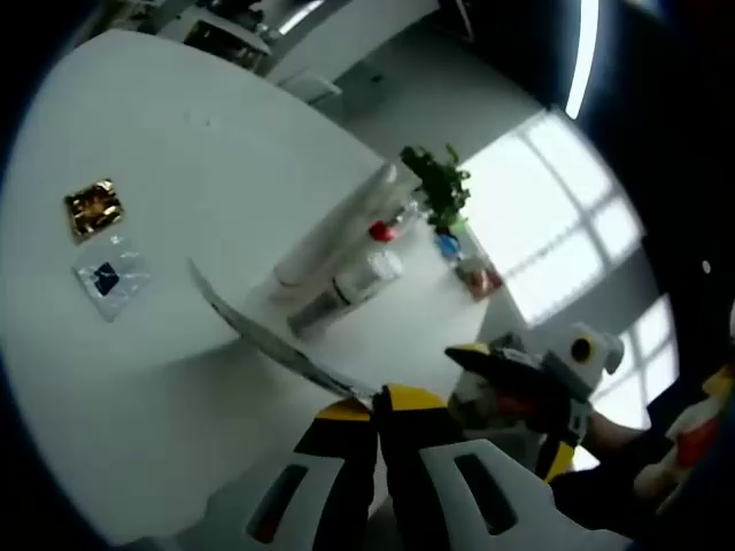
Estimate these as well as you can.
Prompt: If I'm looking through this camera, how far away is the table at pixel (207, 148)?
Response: Looks like 26.7 centimetres.

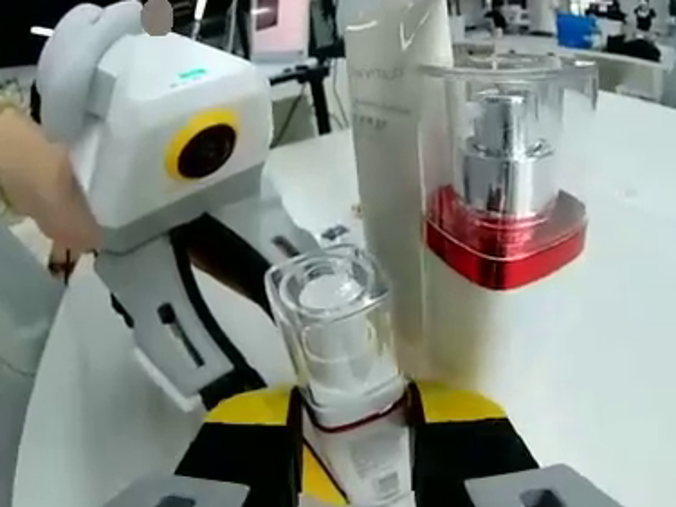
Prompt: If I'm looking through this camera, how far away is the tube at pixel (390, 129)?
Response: Looks like 11.3 centimetres.

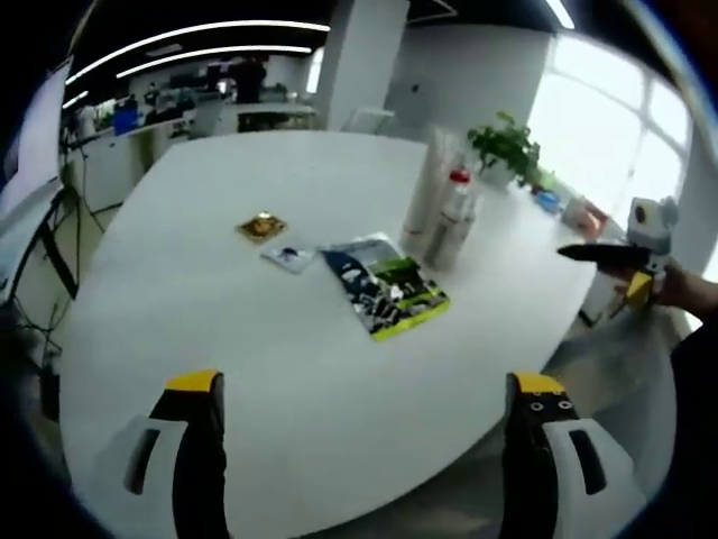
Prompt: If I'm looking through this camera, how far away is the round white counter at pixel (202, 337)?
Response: Looks like 18.9 centimetres.

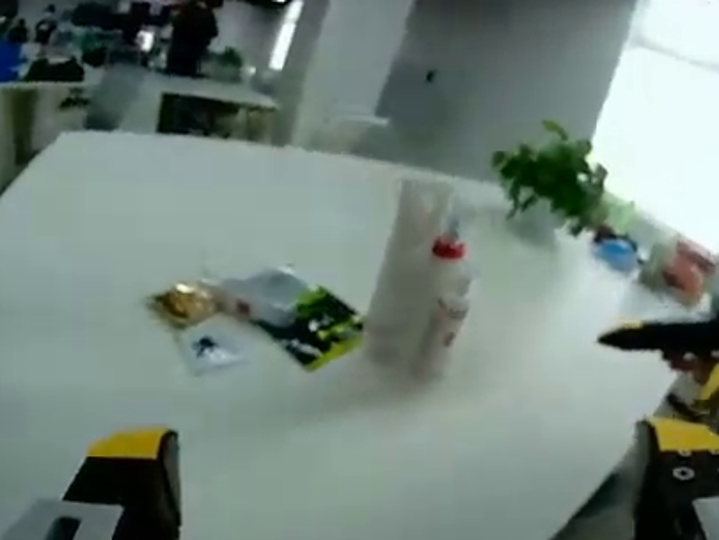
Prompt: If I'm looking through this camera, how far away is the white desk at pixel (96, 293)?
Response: Looks like 35.1 centimetres.

